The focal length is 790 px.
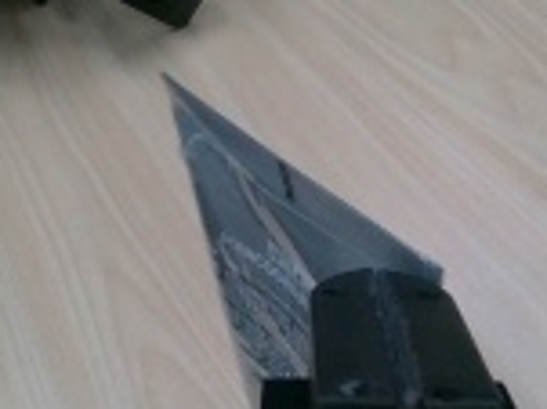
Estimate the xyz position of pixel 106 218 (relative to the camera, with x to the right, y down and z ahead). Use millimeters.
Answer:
(-65, 6, 315)

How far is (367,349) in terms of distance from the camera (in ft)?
0.29

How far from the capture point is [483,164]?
0.30 metres

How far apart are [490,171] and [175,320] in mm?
130

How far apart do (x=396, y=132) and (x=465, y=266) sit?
0.07 metres

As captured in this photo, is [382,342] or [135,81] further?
[135,81]

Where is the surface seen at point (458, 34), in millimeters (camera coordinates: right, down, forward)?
(82, -75, 355)

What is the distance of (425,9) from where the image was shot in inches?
14.56

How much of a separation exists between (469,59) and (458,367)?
0.915ft

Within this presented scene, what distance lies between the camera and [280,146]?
0.33m

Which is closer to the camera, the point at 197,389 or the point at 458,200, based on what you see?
the point at 197,389

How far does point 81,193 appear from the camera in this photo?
32.7 centimetres

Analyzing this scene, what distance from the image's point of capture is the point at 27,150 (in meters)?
0.35

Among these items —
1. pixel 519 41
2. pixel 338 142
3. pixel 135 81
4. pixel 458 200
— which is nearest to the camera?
pixel 458 200

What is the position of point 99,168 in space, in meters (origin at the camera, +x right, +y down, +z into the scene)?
(-0.072, -0.015, 0.335)

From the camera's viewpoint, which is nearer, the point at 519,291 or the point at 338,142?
the point at 519,291

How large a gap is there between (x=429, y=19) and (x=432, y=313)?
0.942 feet

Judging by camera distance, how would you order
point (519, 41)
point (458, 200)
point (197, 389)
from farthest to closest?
point (519, 41) → point (458, 200) → point (197, 389)

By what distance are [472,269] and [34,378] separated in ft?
0.51

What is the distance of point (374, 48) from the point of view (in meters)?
0.36

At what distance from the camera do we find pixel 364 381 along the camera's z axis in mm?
81

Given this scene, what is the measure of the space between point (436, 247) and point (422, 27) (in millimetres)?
127

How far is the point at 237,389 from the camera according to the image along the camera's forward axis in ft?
0.83
